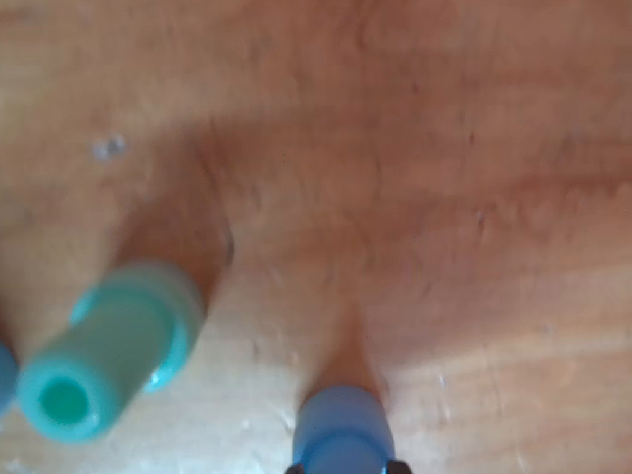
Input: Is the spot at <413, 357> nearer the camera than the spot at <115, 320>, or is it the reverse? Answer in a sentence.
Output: The spot at <115, 320> is closer.
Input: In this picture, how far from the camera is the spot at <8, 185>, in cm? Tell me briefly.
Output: 10.5 cm from the camera.
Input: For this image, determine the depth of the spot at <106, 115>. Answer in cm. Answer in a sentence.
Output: It's 10.2 cm away.
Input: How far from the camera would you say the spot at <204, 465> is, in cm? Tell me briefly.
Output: Looks like 11.8 cm.
